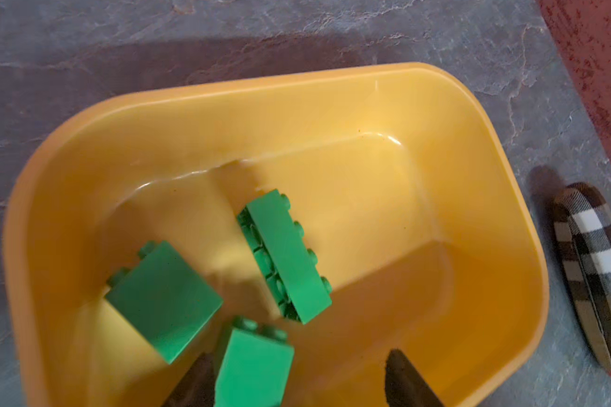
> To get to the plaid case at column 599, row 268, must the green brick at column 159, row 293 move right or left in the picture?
right
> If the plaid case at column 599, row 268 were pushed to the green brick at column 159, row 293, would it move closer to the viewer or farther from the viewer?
closer
